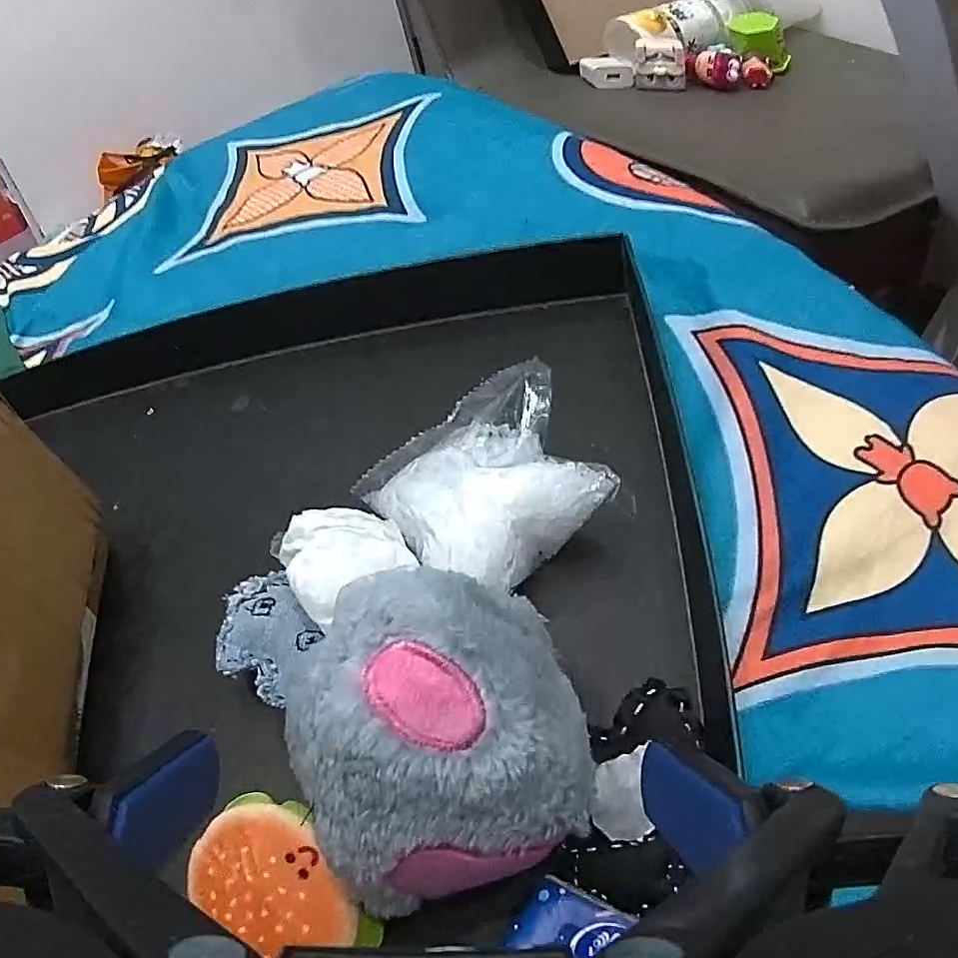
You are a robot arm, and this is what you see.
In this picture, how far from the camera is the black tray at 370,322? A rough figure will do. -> 14 inches
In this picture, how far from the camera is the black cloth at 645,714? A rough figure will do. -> 8 inches
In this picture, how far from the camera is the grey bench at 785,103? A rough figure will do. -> 19 inches
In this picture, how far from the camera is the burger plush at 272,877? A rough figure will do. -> 7 inches
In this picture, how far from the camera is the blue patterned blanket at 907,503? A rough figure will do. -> 9 inches
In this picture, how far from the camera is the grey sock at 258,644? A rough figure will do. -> 10 inches
